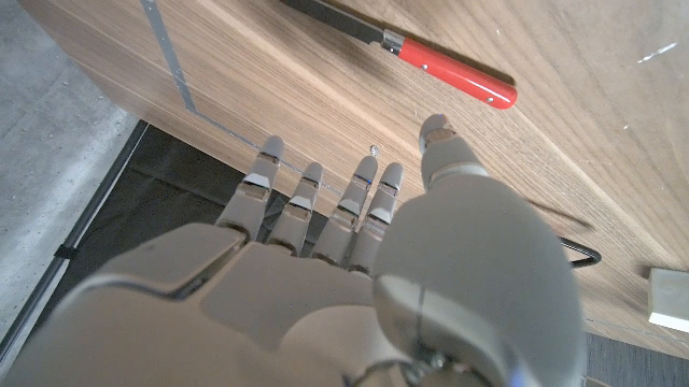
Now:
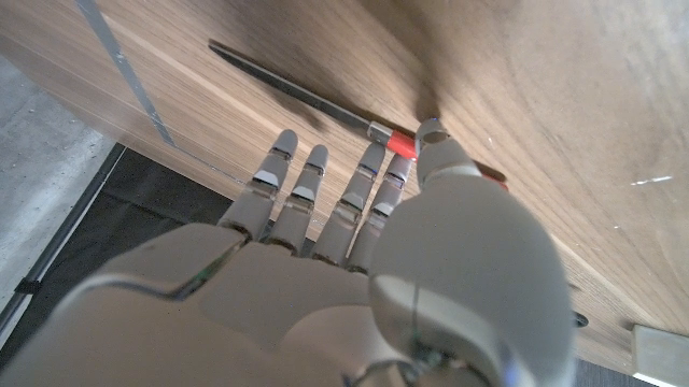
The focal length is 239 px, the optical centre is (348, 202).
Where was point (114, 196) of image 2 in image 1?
[138, 170]
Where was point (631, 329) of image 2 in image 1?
[647, 276]
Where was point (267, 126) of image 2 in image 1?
[284, 62]
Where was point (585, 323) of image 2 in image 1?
[597, 258]
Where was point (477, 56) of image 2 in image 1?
out of view
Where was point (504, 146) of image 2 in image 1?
[512, 38]
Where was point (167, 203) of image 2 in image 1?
[187, 178]
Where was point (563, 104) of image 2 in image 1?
out of view
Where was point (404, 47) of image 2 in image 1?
out of view
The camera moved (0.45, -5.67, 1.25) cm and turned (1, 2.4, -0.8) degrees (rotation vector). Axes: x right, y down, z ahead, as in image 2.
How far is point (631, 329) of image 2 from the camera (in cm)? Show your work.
Match in image 1: (647, 276)
Lens distortion: small, but non-square pixels can throw off triangulation
Estimated depth ≈ 32.7 cm
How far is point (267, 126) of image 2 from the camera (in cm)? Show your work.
Match in image 1: (284, 62)
Lens distortion: small, but non-square pixels can throw off triangulation
Estimated depth ≈ 21.6 cm
